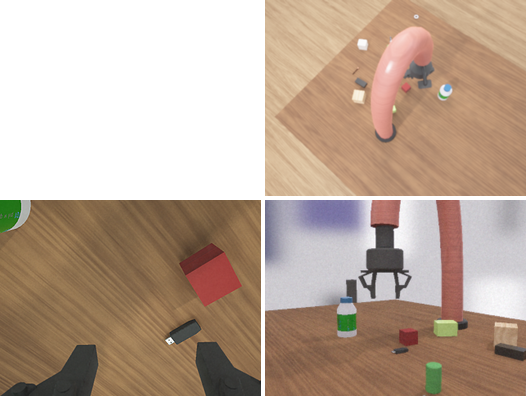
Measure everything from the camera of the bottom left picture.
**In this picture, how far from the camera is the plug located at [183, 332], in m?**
0.208 m

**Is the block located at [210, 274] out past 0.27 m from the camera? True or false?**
False

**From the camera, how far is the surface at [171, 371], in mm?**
239 mm

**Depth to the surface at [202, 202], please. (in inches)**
6.6 in

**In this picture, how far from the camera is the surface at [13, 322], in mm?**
220 mm

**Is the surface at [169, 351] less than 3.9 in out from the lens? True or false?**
False

